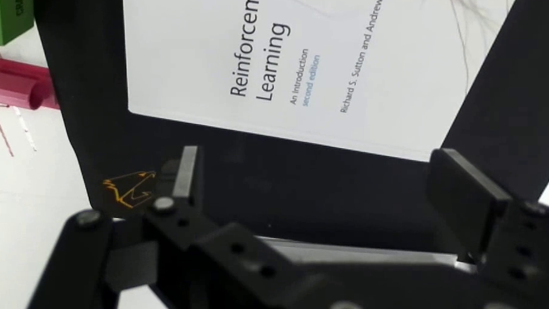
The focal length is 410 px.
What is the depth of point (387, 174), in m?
0.37
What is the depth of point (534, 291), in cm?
7.8
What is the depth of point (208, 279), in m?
0.09
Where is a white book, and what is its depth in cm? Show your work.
Position in the image: (317, 3)
Edges: (125, 27), (499, 27)
Span in the image = 499 − 125 = 374 px
True span ≈ 23.8 cm
Distance = focal length × true span / span in the image = 410 × 23.8 / 374 = 26.1 cm
